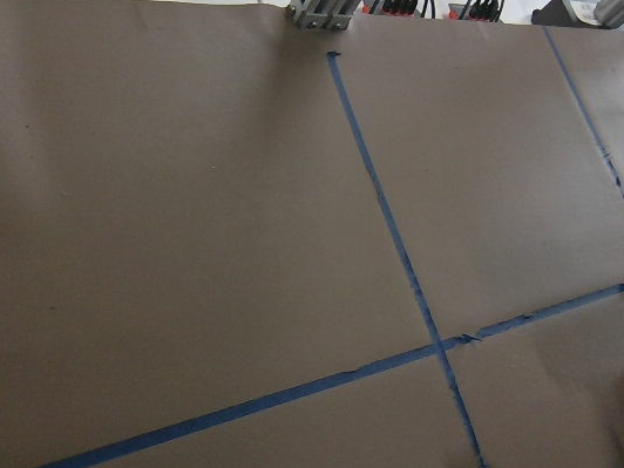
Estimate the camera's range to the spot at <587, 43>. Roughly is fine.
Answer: Approximately 0.86m.
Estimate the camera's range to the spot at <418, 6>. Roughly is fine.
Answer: Approximately 0.81m.
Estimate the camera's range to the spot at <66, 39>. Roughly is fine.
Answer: Approximately 0.49m.
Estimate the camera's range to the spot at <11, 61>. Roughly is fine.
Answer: Approximately 0.46m.
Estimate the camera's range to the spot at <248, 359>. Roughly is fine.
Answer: Approximately 0.45m.
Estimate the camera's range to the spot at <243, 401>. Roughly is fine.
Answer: Approximately 0.44m.
